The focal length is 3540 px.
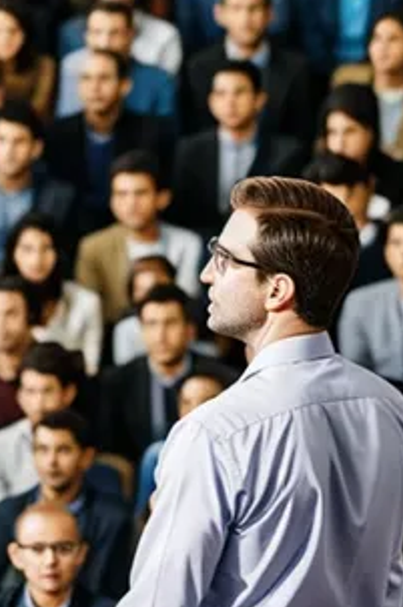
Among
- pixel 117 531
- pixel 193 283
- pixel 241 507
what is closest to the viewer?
pixel 241 507

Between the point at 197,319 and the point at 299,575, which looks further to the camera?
the point at 197,319

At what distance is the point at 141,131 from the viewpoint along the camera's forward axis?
9.43m

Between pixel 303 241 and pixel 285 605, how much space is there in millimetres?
407

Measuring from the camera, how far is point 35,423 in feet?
25.5

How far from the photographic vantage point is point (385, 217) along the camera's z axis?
28.6 feet

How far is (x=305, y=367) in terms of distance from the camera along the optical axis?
4.02 m

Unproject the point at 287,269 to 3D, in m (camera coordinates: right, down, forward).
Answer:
(0.10, -0.04, 3.99)

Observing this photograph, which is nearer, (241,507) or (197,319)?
(241,507)

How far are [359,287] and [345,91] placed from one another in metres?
0.64

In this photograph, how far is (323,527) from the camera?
3953mm

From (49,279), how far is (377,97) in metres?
1.43

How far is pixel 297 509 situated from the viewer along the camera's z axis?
12.9 ft

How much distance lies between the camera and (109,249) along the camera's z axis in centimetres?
890

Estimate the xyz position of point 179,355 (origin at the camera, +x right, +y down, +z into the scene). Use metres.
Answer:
(-0.05, 0.12, 8.16)

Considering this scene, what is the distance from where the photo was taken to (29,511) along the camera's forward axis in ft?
22.4

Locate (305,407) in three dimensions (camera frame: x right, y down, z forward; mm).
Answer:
(117, 117, 3984)

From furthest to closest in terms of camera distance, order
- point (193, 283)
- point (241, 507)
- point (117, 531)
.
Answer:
point (193, 283)
point (117, 531)
point (241, 507)

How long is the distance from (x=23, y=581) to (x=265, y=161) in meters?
2.48

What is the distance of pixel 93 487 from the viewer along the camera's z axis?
24.9ft

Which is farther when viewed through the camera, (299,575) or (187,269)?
(187,269)

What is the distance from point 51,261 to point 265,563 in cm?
456

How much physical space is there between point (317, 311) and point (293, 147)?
5.21 m
